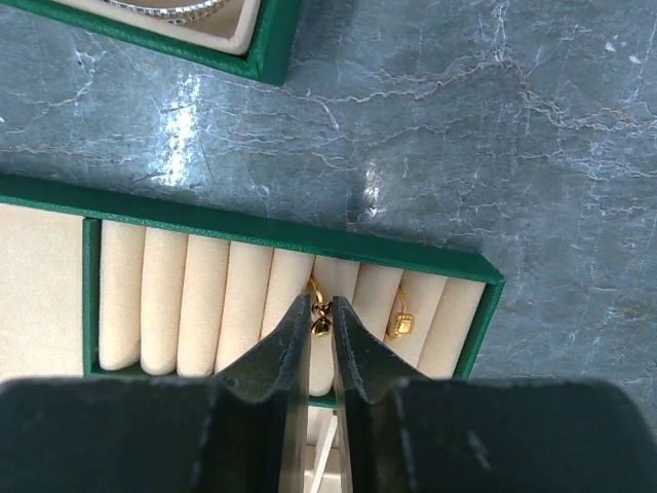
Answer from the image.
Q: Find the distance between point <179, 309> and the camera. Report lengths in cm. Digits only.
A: 15.8
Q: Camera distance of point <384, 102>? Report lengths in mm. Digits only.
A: 145
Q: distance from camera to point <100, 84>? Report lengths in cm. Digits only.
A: 14.0
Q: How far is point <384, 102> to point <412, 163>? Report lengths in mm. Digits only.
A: 25
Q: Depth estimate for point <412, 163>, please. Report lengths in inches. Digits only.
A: 6.0
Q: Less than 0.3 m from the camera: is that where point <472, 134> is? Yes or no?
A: Yes
